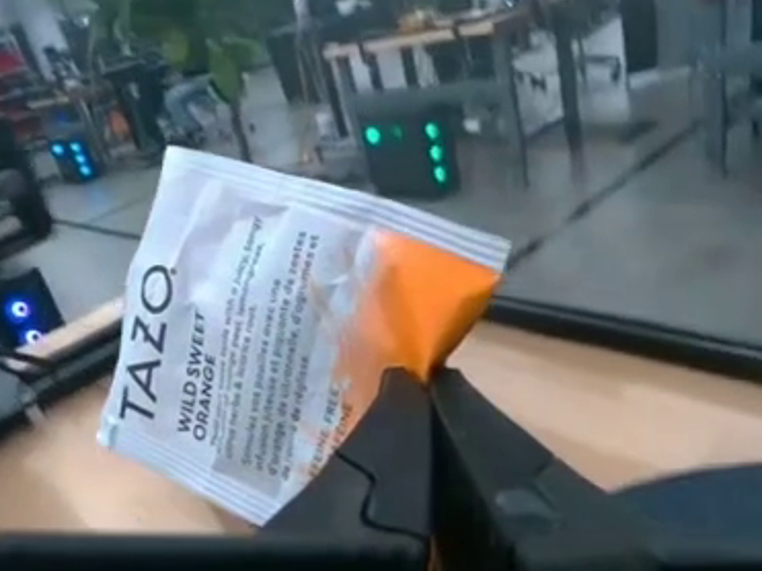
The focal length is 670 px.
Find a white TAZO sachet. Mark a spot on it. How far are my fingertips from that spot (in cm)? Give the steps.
Where the fingertips would meet: at (422, 416), depth ≈ 10.9 cm
White TAZO sachet: at (307, 286), depth ≈ 12.0 cm
Forward = object depth - fingertip depth = 12.0 - 10.9 = 1.1 cm
Right of the fingertips ≈ -2.0 cm
Down from the fingertips ≈ -2.1 cm
Distance = sqrt(forward^2 + right^2 + down^2) = sqrt(1.1^2 + (-2.0)^2 + (-2.1)^2) = 3.1 cm
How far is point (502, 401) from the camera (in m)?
0.472
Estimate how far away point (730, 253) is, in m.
2.233
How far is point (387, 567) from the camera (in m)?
0.035
